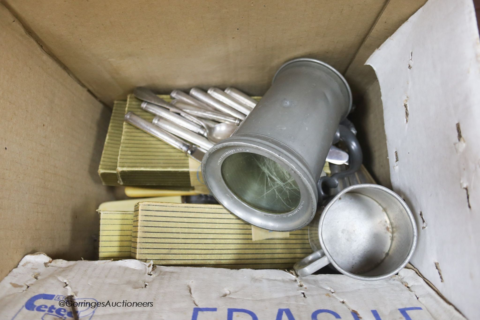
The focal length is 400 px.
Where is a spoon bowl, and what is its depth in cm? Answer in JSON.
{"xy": [221, 132], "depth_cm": 46.5}
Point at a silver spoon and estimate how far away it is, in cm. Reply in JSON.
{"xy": [210, 131], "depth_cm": 47.0}
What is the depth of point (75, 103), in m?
0.47
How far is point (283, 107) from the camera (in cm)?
37.8
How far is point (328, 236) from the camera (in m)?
0.39
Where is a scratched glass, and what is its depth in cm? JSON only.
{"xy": [260, 182], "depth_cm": 41.4}
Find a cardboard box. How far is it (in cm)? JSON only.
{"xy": [209, 239], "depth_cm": 40.0}
